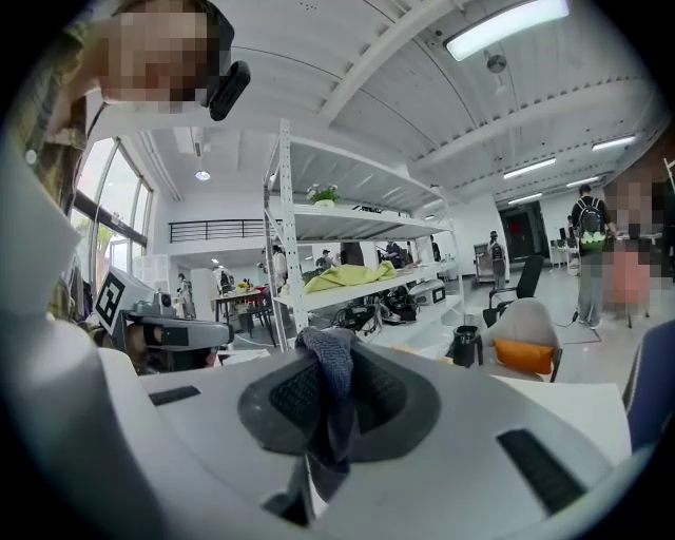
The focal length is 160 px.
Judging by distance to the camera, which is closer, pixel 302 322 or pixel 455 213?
pixel 302 322

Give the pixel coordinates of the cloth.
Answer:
(329, 397)

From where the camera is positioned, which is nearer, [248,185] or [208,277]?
[208,277]

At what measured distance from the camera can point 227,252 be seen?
549.0 centimetres

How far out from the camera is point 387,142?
80.07 inches

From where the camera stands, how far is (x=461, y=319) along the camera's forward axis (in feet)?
5.558

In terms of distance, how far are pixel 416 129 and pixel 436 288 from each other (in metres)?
2.204

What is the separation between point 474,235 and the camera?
13.651 feet

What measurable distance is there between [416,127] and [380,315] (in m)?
2.500

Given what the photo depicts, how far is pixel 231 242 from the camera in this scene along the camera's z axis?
5.492m

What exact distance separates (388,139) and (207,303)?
3594mm

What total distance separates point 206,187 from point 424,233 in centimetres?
755.1

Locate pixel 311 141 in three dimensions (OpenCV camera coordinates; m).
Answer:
(-0.177, -0.709, 0.775)

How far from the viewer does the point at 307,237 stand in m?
1.318

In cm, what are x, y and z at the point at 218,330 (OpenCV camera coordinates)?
(-12.6, 6.7, 13.1)

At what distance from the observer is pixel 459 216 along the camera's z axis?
175.75 inches

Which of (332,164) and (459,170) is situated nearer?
(332,164)

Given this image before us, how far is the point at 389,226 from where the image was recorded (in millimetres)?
1323
